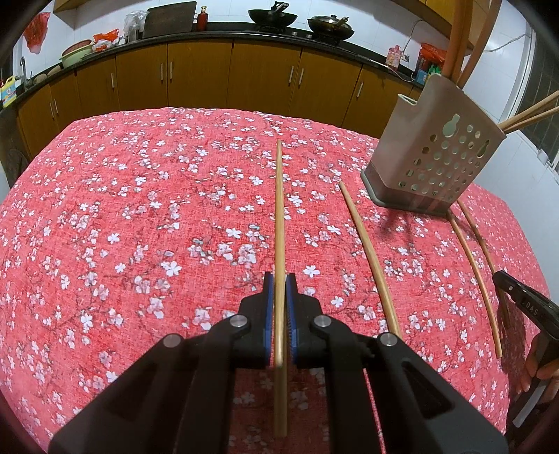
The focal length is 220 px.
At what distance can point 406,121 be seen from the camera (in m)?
0.147

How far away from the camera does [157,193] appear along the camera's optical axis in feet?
0.518

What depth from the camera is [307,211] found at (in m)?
0.176

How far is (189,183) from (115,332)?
0.432 feet

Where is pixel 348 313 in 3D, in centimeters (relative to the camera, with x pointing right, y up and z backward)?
(4.5, -5.5, -12.5)

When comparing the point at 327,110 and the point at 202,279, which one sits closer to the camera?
the point at 202,279

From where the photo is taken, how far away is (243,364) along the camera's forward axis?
0.199 ft

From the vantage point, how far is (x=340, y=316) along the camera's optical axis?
12.3 cm

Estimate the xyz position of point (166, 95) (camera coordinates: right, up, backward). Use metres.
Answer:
(-0.681, 0.801, -0.985)

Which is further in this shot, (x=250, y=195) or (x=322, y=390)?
(x=250, y=195)

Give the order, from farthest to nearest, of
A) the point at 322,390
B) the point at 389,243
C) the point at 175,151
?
the point at 175,151
the point at 389,243
the point at 322,390

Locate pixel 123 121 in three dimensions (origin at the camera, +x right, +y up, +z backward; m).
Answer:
(-0.232, 0.160, -0.229)

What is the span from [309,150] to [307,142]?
0.020 metres

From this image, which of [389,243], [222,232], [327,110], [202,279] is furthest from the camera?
[327,110]

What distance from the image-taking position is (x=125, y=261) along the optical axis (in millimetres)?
116

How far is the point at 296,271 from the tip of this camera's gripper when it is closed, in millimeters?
15

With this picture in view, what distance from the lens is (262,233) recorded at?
0.500ft

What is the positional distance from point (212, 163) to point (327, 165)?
0.122 metres

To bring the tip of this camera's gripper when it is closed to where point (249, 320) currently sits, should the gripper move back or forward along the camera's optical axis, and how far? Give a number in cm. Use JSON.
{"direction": "back", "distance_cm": 5.6}

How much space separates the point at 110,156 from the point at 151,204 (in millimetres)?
112

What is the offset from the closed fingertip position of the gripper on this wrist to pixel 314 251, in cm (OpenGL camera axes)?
(2.6, 1.8, -2.0)

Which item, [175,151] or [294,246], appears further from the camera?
[175,151]

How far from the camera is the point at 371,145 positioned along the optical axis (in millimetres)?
293

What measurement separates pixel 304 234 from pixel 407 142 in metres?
0.121

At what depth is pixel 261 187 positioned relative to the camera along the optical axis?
18.4cm

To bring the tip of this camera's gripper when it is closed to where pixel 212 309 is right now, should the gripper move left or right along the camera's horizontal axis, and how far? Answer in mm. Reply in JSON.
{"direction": "left", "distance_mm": 38}
